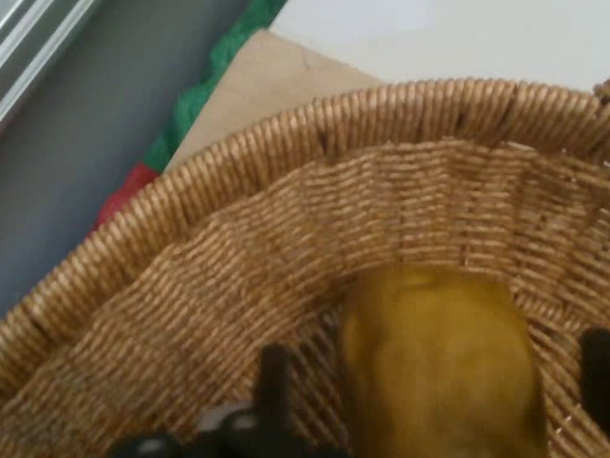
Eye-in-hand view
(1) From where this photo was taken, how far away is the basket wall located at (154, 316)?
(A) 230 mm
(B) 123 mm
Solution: A
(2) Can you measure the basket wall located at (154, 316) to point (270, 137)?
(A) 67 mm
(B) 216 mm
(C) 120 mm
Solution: A
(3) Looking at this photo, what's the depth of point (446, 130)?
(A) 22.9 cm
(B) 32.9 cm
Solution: A
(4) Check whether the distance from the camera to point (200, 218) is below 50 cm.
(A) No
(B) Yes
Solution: B
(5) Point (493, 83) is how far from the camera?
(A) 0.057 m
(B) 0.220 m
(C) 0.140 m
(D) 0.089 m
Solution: B
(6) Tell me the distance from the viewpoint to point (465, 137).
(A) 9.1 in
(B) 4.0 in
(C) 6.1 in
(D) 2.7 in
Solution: A
